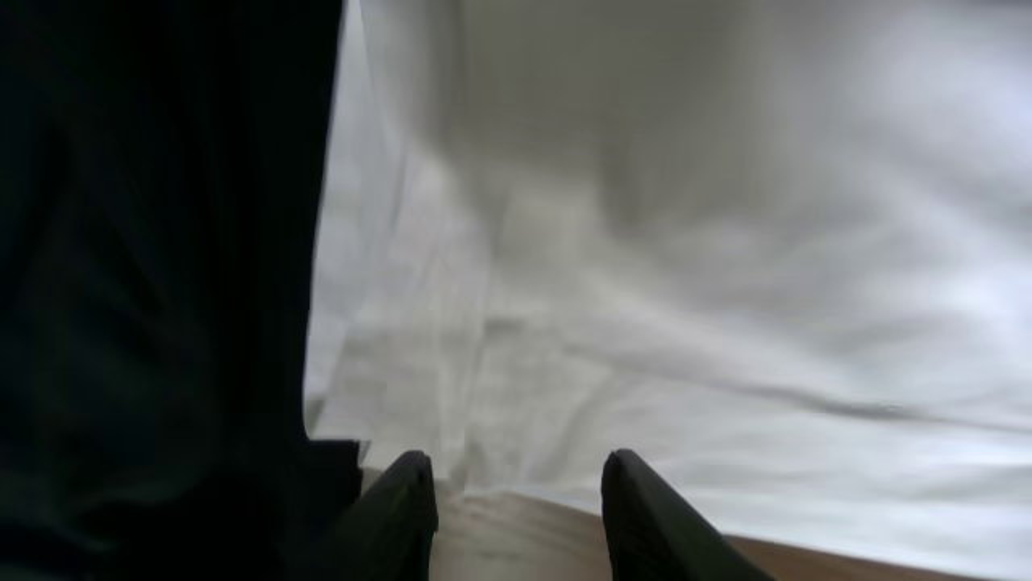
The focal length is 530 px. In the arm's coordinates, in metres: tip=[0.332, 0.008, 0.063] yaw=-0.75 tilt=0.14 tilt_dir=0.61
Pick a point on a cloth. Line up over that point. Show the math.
Cloth: at (679, 200)
Spot straight below the gripper: (510, 327)
Error right in the image ≈ 0.048 m
Error up in the image ≈ 0.041 m
Image right, in the arm's axes = (cos(yaw), sin(yaw)) = (cos(-0.75), sin(-0.75)) = (0.732, -0.682)
Image up, in the arm's axes = (-sin(yaw), cos(yaw)) = (0.682, 0.732)
Move = error right × image right + error up × image up = 0.048 × (0.732, -0.682) + 0.041 × (0.682, 0.732) = (0.063, -0.003) m
Goal = tip + move = (0.332, 0.008) + (0.063, -0.003) = (0.395, 0.005) m
Distance to move = √(0.063² + (-0.003)²) = 0.063 m
Lined up already (within 0.02 m)? 0.063 ≥ 0.02, so no
